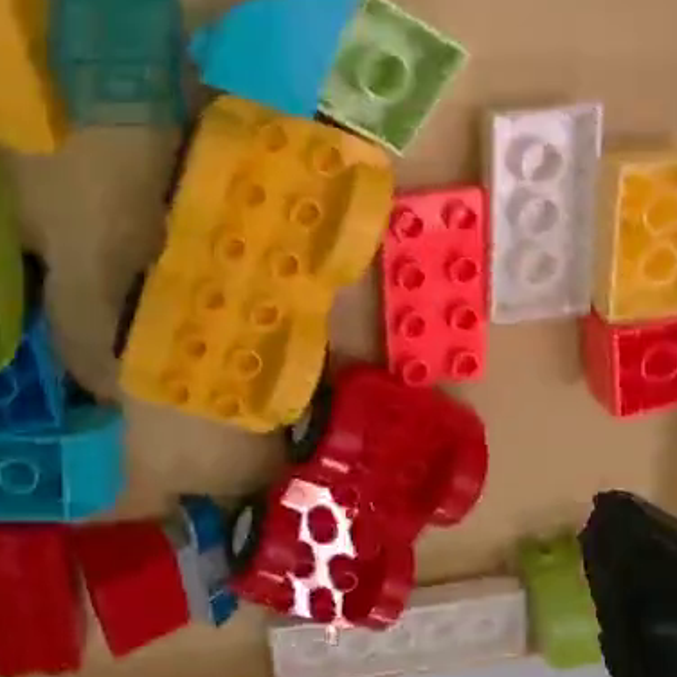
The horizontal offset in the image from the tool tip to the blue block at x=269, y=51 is 0.5 centimeters to the right.
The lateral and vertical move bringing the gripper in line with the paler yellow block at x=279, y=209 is 0.9 centimeters to the right and 0.4 centimeters up.
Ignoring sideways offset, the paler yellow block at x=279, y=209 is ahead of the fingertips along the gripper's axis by 11.4 centimeters.
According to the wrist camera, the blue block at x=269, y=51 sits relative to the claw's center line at 4.7 centimeters up.
